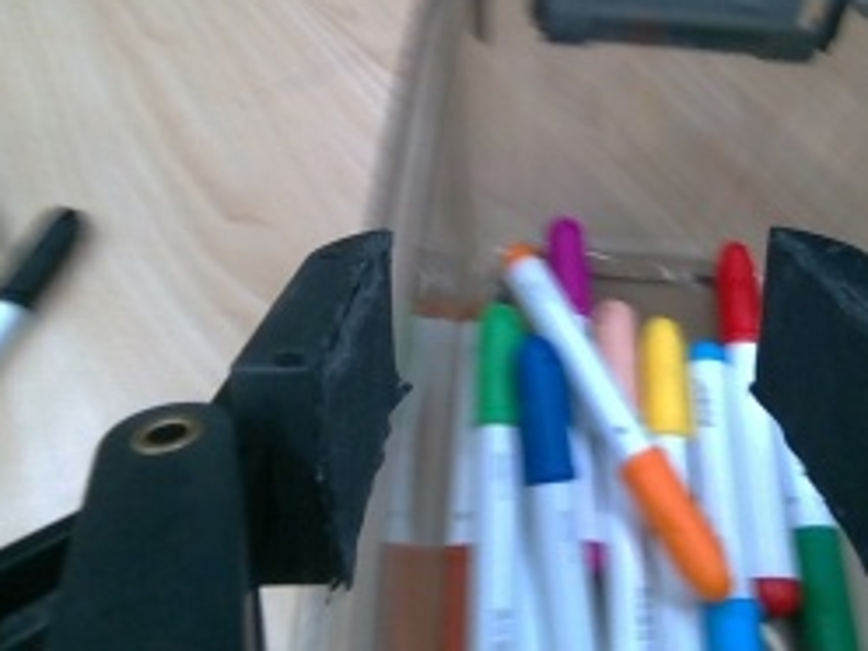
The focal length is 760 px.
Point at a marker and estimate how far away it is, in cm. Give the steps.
Position in the image: (659, 498)
Edges: (507, 255), (723, 595)
Span in pixels = √((723 − 507)² + (595 − 255)²) = 403 px
Actual span ≈ 13.1 cm
Depth = focal length × actual span / span in pixels = 760 × 13.1 / 403 = 24.7 cm
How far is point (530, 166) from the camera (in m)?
0.292
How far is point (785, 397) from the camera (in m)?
0.095
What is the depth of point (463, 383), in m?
0.270
